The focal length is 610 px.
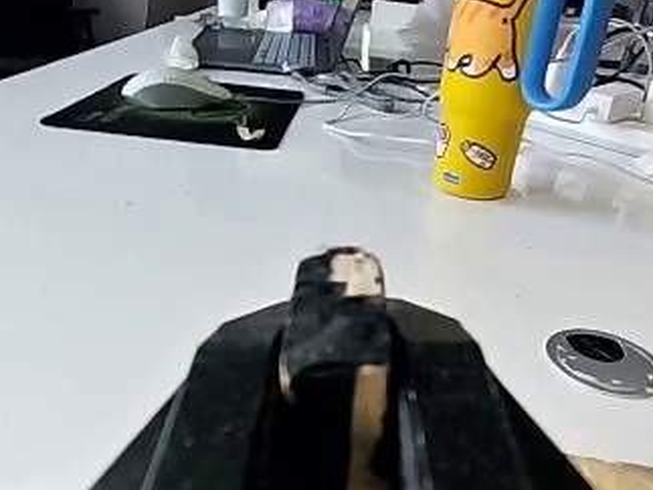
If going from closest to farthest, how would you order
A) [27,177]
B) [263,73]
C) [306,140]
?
[27,177], [306,140], [263,73]

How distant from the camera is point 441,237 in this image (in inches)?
16.22

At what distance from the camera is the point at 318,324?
0.07 meters

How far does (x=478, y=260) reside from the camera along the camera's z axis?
0.38 m

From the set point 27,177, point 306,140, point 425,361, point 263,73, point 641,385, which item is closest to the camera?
point 425,361

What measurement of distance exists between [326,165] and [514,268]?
0.705ft

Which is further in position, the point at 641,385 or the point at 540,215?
the point at 540,215

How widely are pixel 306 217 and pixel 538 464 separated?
1.235 ft

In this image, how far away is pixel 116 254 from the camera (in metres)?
0.37

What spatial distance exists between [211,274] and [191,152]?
0.22 meters

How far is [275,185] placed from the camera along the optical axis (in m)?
0.49

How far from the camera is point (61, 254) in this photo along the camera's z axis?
366 mm

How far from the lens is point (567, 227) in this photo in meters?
0.44

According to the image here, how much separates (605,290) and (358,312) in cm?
32.0

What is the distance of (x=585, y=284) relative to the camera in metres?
0.36

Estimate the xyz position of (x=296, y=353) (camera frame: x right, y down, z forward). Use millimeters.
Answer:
(-4, 13, 71)

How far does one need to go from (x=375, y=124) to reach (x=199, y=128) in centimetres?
18.5

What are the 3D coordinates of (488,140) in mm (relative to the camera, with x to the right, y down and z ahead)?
(124, -79, 472)

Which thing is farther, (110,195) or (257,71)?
(257,71)

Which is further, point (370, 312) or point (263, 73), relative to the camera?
point (263, 73)

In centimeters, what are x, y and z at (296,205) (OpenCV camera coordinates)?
(-2.2, -2.9, 45.2)

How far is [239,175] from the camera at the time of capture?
0.50 m

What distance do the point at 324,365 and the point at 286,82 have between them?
0.80 meters
